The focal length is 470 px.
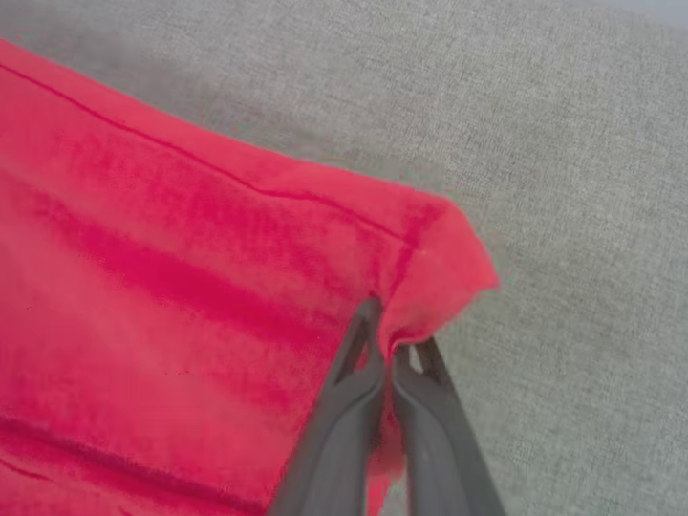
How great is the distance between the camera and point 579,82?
21.4 centimetres

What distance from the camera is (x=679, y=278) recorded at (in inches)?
7.39

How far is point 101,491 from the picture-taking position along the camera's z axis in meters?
0.18

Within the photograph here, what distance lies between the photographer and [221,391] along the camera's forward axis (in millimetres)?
184

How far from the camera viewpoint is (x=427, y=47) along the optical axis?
221 mm

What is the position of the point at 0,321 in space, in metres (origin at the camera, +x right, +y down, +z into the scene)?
(-0.136, 0.025, 0.197)

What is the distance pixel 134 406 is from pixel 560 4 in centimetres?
27.3

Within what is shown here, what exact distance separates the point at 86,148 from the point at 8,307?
7.1 centimetres

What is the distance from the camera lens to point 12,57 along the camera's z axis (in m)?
0.22

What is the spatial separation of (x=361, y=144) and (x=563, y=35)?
0.399ft

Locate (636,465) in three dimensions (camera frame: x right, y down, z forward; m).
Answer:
(0.112, 0.080, 0.174)

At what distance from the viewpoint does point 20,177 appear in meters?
0.21

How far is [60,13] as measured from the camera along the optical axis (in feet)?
0.78

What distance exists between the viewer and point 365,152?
0.20 metres

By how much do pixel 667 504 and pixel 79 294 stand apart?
0.794 feet

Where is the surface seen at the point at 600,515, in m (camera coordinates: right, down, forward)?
(0.096, 0.097, 0.172)

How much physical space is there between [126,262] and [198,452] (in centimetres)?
7.9

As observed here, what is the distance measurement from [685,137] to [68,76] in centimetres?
28.5
